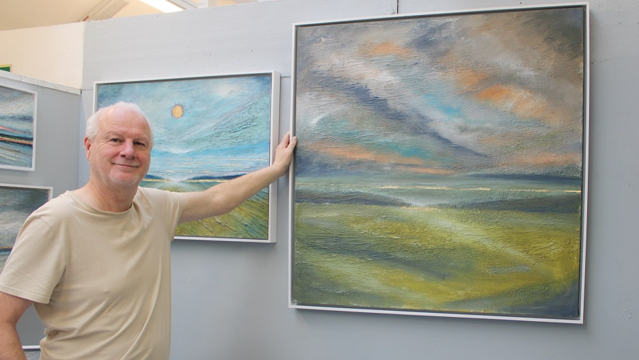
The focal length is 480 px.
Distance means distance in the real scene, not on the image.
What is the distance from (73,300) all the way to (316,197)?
0.93m

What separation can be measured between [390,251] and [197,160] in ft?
3.04

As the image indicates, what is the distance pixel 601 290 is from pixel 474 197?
0.57 metres

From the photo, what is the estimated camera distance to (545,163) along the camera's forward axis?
69.2 inches

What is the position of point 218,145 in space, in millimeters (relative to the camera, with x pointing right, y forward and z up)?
(-439, 2102, 152)

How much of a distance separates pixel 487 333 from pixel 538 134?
0.78 metres

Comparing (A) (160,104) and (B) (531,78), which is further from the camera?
(A) (160,104)

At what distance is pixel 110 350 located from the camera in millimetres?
1494

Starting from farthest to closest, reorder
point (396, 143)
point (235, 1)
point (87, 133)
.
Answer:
point (235, 1) > point (396, 143) > point (87, 133)

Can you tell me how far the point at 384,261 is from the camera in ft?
6.20

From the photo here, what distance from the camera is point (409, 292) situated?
187 centimetres

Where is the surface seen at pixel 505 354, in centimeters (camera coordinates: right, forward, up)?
(71, 184, -67)

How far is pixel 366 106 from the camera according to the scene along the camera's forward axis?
6.30ft

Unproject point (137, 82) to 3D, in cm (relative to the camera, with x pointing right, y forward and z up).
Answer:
(-85, 225, 45)

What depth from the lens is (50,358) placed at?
1.47 m

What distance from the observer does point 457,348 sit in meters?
1.88

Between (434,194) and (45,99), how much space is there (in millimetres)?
1842

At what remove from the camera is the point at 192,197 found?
189cm

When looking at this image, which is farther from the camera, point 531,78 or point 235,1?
point 235,1

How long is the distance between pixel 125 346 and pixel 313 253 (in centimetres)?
77

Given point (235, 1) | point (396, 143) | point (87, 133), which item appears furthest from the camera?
point (235, 1)

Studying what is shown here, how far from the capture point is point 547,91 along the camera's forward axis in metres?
1.76

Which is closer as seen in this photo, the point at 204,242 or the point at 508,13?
the point at 508,13
